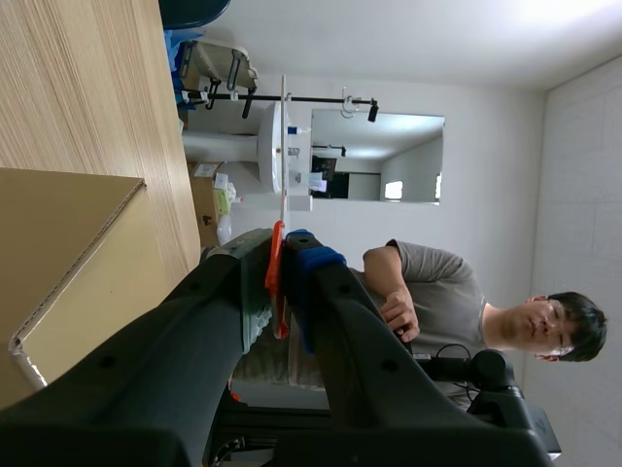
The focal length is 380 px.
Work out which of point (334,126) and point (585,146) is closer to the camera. point (585,146)
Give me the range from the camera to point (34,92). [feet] 0.8 feet
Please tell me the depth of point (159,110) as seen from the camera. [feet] 1.5 feet
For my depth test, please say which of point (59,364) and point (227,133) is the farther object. point (227,133)
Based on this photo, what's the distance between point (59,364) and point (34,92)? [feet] 0.7 feet
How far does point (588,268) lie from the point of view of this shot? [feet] 6.7 feet
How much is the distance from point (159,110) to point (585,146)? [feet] 7.8 feet
